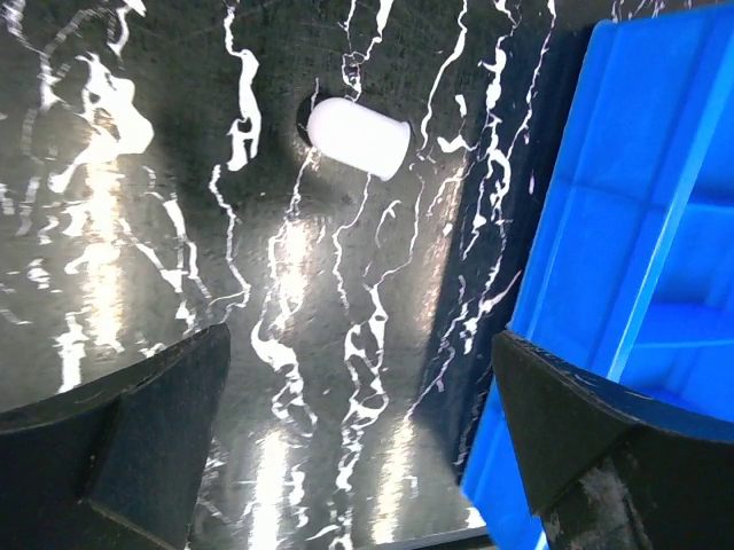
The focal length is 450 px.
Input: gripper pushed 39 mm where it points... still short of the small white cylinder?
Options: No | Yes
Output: Yes
